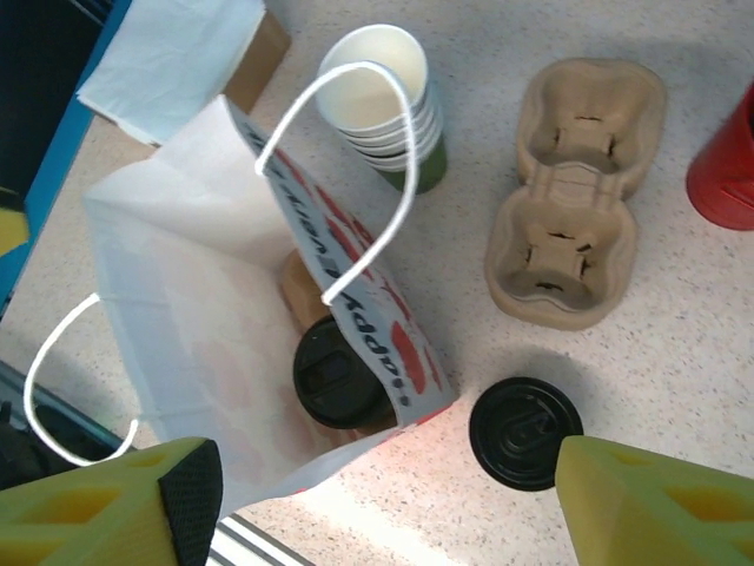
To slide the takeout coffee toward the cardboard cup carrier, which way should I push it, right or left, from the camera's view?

Right.

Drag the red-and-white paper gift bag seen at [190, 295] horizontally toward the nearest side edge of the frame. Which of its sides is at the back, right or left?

Right.

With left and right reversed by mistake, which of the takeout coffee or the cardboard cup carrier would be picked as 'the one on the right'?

The takeout coffee.

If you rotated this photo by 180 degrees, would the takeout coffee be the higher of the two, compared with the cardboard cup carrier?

Yes.

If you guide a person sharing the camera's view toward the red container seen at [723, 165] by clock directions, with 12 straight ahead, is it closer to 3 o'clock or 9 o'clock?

3 o'clock.

